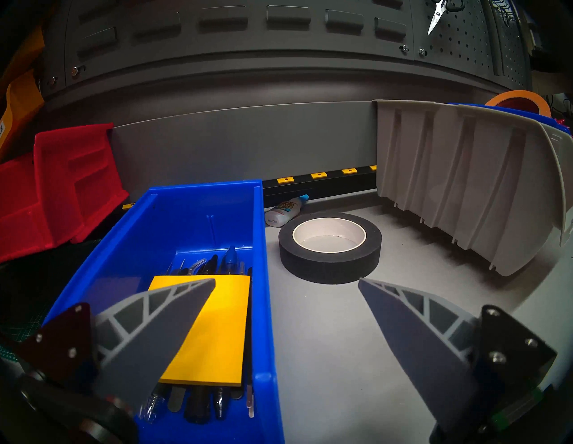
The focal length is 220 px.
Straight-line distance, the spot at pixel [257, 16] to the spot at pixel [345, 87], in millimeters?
143 mm
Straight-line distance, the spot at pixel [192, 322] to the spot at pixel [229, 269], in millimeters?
93 mm
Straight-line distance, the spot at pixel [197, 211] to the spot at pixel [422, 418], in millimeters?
225 mm
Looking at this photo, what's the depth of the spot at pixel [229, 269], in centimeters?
18.3 cm
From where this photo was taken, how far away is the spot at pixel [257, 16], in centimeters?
20.6 cm
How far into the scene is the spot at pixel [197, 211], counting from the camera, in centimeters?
20.2 cm
